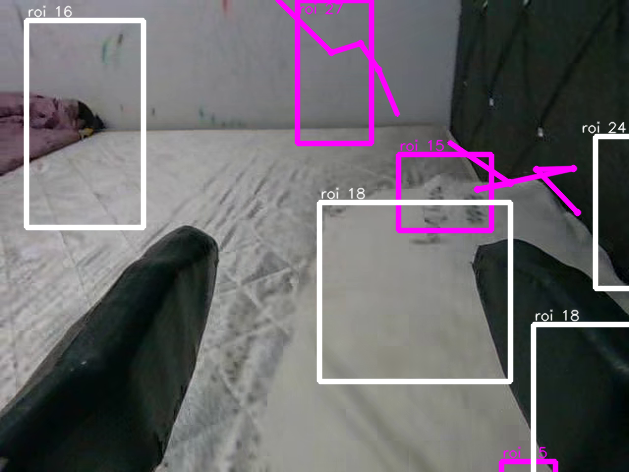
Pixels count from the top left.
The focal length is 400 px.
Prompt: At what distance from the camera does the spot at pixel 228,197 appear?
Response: 89.6 cm

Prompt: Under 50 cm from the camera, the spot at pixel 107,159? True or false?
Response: false

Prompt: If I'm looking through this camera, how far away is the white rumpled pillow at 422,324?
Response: 29.3 cm

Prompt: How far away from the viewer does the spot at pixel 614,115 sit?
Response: 41.3 cm

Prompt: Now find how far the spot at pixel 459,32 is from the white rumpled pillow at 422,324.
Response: 109.8 cm

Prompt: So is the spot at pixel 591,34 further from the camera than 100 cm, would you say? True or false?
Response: false

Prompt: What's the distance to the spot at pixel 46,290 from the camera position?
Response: 62.8 cm

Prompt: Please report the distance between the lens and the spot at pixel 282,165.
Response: 105.3 cm

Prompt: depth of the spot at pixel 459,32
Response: 113.1 cm

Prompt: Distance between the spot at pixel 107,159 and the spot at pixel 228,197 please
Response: 53.0 cm

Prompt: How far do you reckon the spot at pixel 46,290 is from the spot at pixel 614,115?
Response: 78.8 cm

